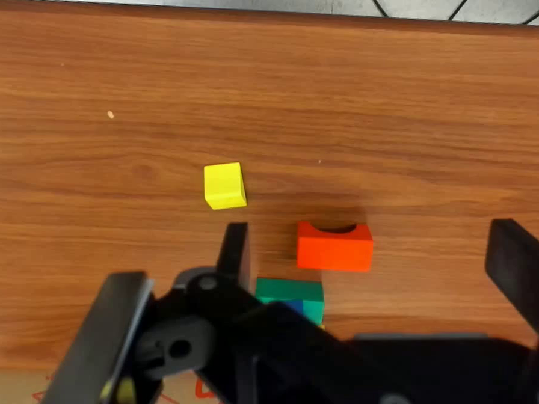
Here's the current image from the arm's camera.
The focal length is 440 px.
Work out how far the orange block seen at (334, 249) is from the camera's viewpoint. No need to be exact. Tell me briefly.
I'd estimate 34 centimeters.
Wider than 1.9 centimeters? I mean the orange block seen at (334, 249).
yep
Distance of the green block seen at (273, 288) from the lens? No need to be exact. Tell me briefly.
That's 38 centimeters.
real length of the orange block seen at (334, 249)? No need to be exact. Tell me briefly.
6 centimeters, roughly.
